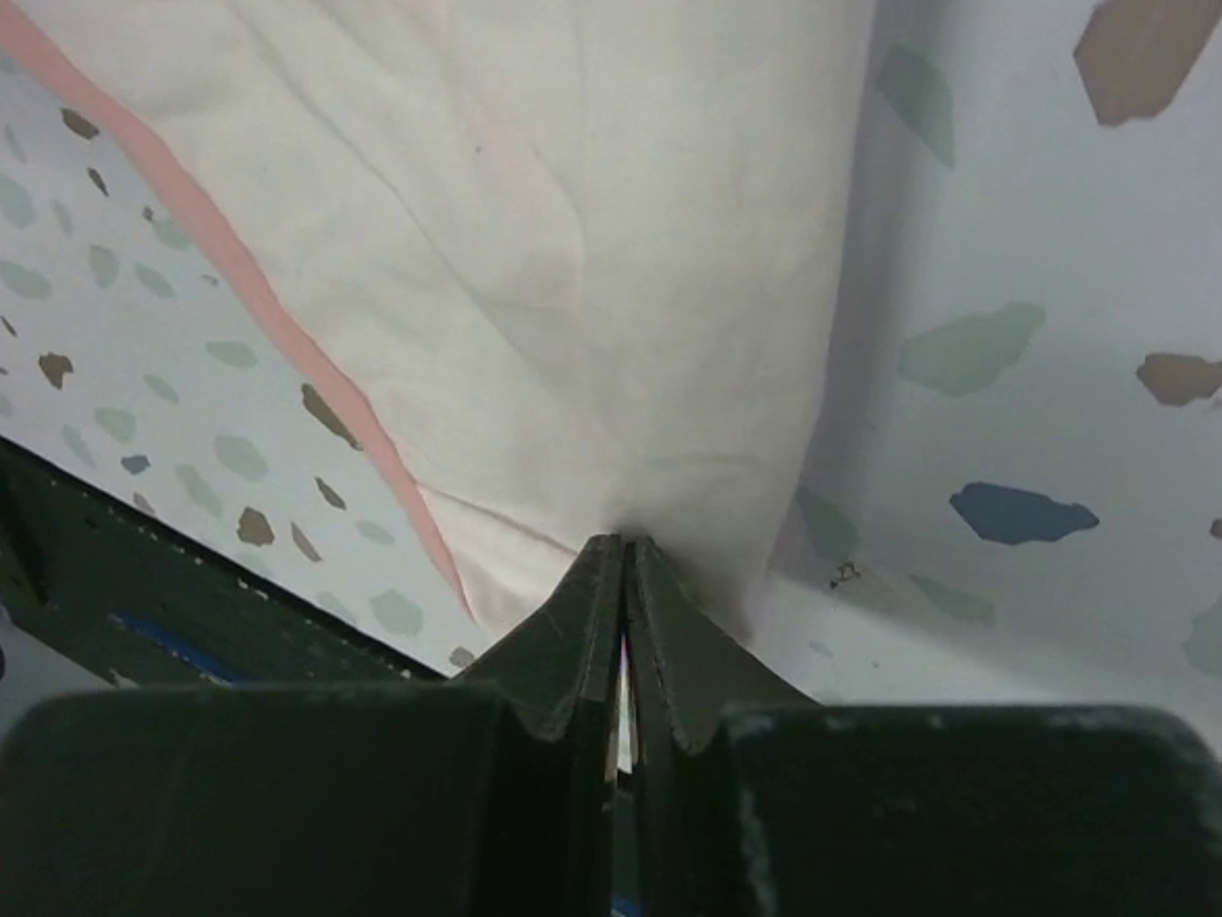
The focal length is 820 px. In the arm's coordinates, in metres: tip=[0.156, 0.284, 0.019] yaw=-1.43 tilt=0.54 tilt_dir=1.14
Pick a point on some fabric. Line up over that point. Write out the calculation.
Fabric: at (533, 179)
Where the gripper would land: (650, 515)
Error right in the image ≈ -0.016 m
Error up in the image ≈ 0.063 m
Image right, in the arm's axes = (cos(yaw), sin(yaw)) = (cos(-1.43), sin(-1.43)) = (0.140, -0.990)
Image up, in the arm's axes = (-sin(yaw), cos(yaw)) = (0.990, 0.140)
Move = error right × image right + error up × image up = -0.016 × (0.140, -0.990) + 0.063 × (0.990, 0.140) = (0.060, 0.025) m
Goal = tip + move = (0.156, 0.284) + (0.060, 0.025) = (0.216, 0.309) m
Length of the move = √(0.060² + 0.025²) = 0.065 m
Lined up before moving (within 0.02 m)? 0.065 ≥ 0.02, so no
